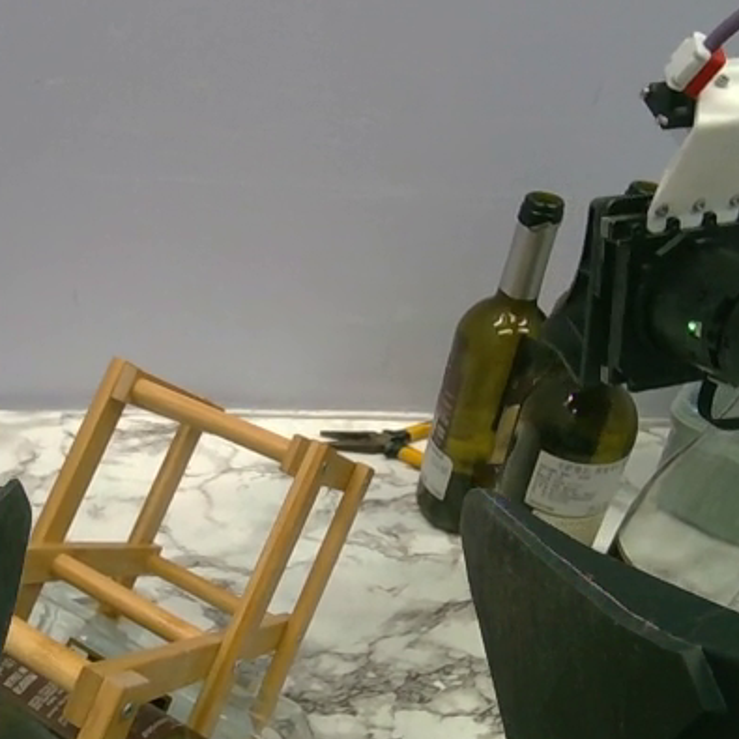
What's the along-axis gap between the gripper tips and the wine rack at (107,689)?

About 7 millimeters

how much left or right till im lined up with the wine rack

Left by 51 millimeters

